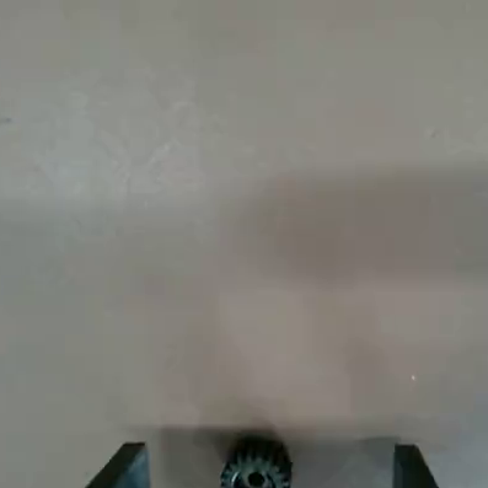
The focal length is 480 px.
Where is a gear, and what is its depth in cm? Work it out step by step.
Location: (256, 473)
Endpoints: (221, 475), (290, 475)
Size in the image = 290 − 221 = 69 px
Actual size ≈ 2.2 cm
Depth = focal length × actual size / size in the image = 480 × 2.2 / 69 = 15.3 cm
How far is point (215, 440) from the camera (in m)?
0.16
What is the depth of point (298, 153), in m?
0.14
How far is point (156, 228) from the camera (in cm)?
14.4
